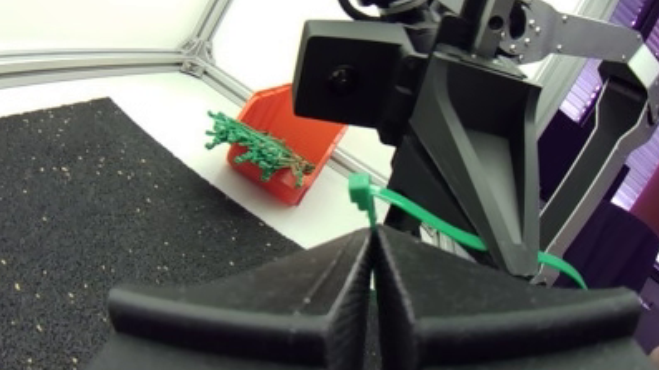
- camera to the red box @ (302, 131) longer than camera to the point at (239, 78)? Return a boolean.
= false
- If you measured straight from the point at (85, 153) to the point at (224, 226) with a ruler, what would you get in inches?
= 8
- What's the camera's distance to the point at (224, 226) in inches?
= 17
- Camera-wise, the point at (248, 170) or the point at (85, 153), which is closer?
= point at (85, 153)
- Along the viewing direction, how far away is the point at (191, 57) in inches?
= 31
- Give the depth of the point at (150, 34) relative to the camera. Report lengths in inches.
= 26
